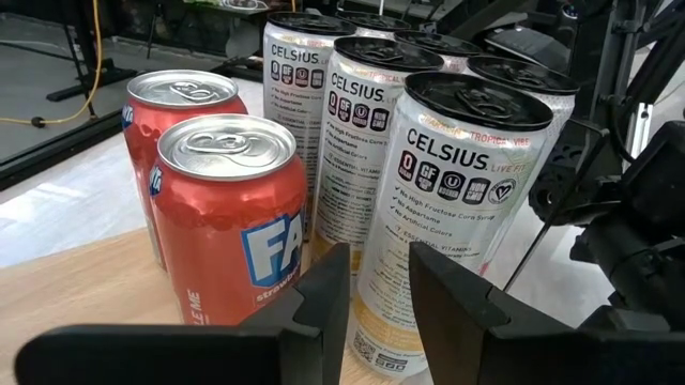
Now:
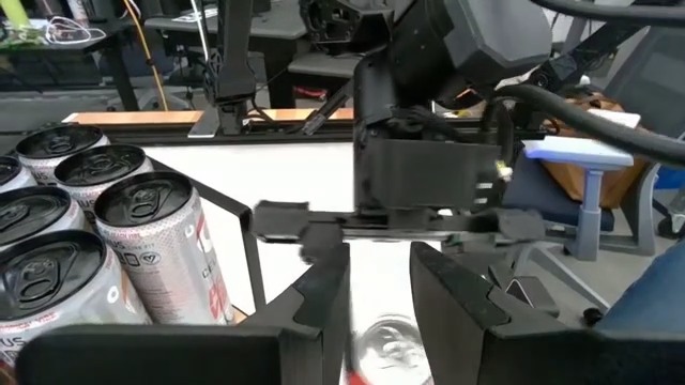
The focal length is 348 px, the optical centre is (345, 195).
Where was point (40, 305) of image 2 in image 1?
[510, 124]
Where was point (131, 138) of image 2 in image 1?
hidden
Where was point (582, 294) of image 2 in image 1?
out of view
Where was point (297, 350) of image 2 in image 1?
on the gripper
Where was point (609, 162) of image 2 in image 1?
out of view
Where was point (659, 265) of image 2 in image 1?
out of view
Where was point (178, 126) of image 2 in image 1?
hidden
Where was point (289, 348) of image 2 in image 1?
on the gripper
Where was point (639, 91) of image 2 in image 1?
out of view
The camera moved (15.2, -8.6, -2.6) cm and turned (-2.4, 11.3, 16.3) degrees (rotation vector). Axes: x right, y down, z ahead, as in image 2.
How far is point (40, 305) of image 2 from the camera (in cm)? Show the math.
Same point in image 1: (510, 124)
Lens distortion: small
Without the rotation = (510, 124) rotated by (2.4, -11.3, -16.3) degrees = (408, 82)
Parallax in x = 408 - 40 = 368 px
Pixels from centre = 408 - 345 = 63 px
Depth = (focal length × move right - pixels from centre × move ahead) / parallax = (348 × 15.2 - 63 × (-2.6)) / 368 = (5289.6 - (-163.8)) / 368 = 5453.4 / 368 = 14.8 cm
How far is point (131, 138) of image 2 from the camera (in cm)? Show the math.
Same point in image 1: hidden, so can't triangulate
Estimated depth ≈ 67.3 cm
